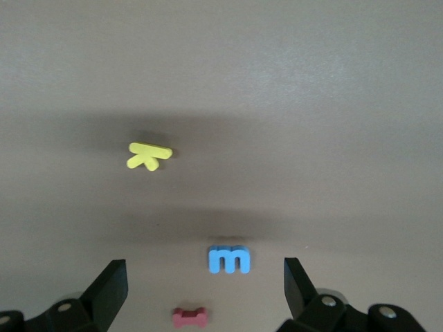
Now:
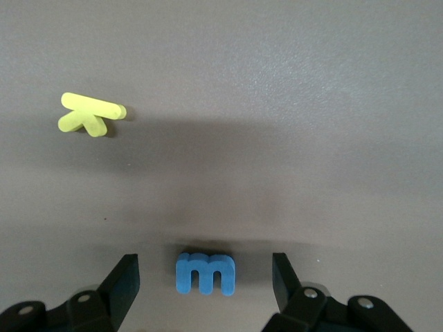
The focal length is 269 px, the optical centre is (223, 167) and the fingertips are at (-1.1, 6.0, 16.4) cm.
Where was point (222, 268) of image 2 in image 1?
[241, 254]
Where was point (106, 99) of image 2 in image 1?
[159, 144]
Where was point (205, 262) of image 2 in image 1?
[228, 251]
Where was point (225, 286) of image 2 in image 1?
[243, 266]
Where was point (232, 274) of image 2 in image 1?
[248, 258]
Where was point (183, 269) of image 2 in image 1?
[214, 256]
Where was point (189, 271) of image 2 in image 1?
[218, 258]
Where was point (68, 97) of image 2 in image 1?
[134, 145]
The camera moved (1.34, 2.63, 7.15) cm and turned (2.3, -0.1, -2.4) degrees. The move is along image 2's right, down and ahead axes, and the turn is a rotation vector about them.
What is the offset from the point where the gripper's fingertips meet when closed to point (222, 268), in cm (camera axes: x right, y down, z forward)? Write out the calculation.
Match in image 1: (241, 254)
Lens distortion: small
Without the rotation = (241, 254) rotated by (-2.3, 0.1, 2.4) degrees = (238, 267)
Disparity in x = 238 - 222 = 16 px
Pixels from centre = 238 - 223 = 15 px
Depth = (focal length * move right - pixels from centre * move ahead) / disparity = (269 * 1.34 - 15 * 7.15) / 16 = (360.46 - 107.25) / 16 = 253.21 / 16 = 15.8 cm
Right of the camera = (x - centre x) * depth / focal length = (222 - 223) * 15.8 / 269 = -0.1 cm
Down from the camera = (y - centre y) * depth / focal length = (268 - 167) * 15.8 / 269 = 5.9 cm
Offset = (right, down, depth) - fingertips = (-0.1, 5.9, 15.8) - (-1.1, 6.0, 16.4) = (1.0, -0.1, -0.6) cm
Between the fingers? yes
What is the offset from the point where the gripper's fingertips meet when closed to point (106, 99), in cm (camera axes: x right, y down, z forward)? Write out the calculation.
Match in image 1: (159, 144)
Lens distortion: small
Without the rotation = (159, 144) rotated by (-2.3, 0.1, 2.4) degrees = (160, 152)
Disparity in x = 160 - 106 = 54 px
Pixels from centre = 160 - 223 = -63 px
Depth = (focal length * move right - pixels from centre * move ahead) / disparity = (269 * 1.34 - (-63) * 7.15) / 54 = (360.46 - (-450.45)) / 54 = 810.91 / 54 = 15.0 cm
Right of the camera = (x - centre x) * depth / focal length = (106 - 223) * 15.0 / 269 = -6.5 cm
Down from the camera = (y - centre y) * depth / focal length = (99 - 167) * 15.0 / 269 = -3.8 cm
Offset = (right, down, depth) - fingertips = (-6.5, -3.8, 15.0) - (-1.1, 6.0, 16.4) = (-5.4, -9.8, -1.4) cm
Between the fingers? no
